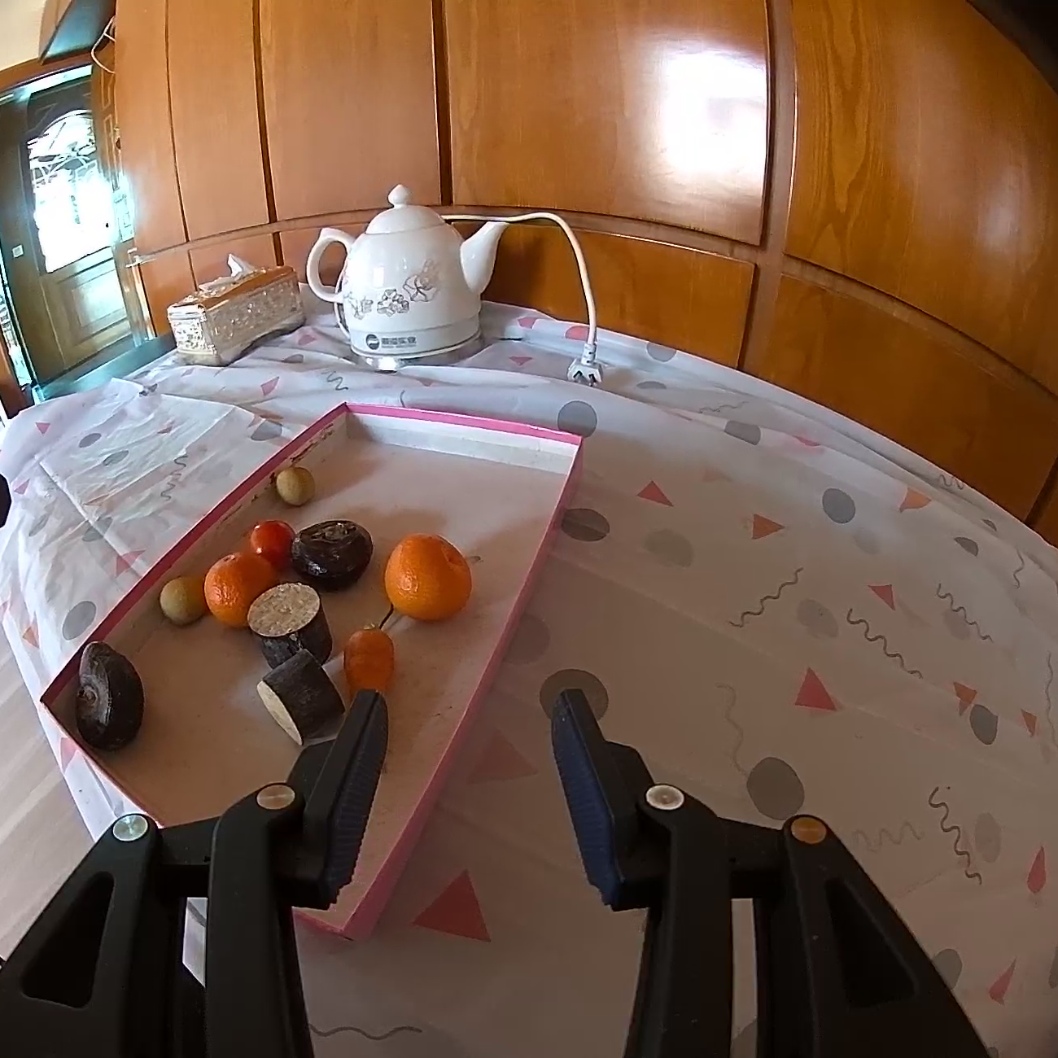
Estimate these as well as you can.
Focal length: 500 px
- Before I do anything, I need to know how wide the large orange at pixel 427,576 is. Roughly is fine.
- Approximately 0.04 meters.
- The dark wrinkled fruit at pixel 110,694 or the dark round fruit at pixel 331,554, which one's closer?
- The nearer one is the dark wrinkled fruit.
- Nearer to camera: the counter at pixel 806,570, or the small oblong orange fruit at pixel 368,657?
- The small oblong orange fruit, by the look of it.
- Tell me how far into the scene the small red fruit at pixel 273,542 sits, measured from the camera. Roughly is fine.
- 0.26 meters or so.
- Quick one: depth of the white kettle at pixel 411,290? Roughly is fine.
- The white kettle at pixel 411,290 sits about 0.44 meters away.
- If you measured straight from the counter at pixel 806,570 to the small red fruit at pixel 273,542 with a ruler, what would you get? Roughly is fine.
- Just about 0.33 meters.
